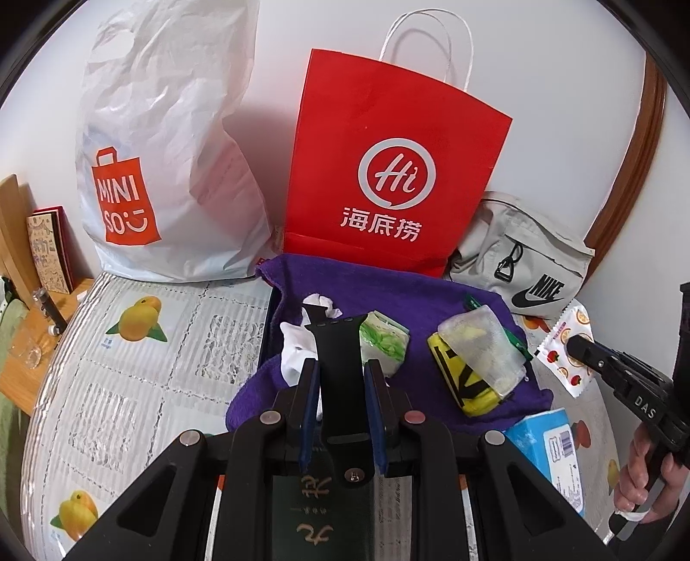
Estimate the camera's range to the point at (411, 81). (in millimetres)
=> Approximately 184 millimetres.
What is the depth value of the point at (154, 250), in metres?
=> Depth: 0.216 metres.
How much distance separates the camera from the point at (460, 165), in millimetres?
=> Somewhere near 246 millimetres.
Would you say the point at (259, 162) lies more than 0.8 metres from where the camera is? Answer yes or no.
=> no
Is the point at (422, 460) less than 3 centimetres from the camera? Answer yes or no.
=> no
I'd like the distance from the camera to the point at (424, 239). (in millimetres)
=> Roughly 317 millimetres from the viewpoint.
